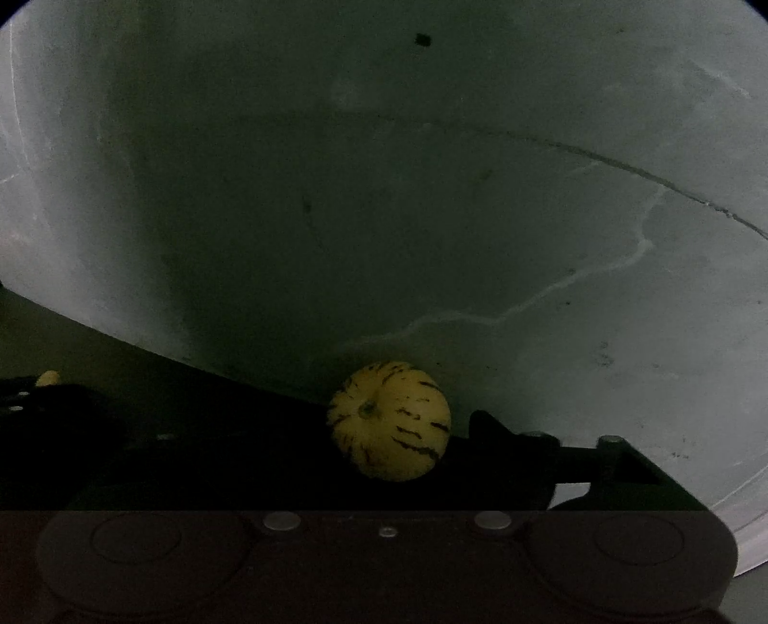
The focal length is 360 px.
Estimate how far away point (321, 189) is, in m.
0.114
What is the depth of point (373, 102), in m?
0.091
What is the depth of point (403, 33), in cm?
7.4
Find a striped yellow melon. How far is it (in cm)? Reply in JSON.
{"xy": [390, 414], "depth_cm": 13.0}
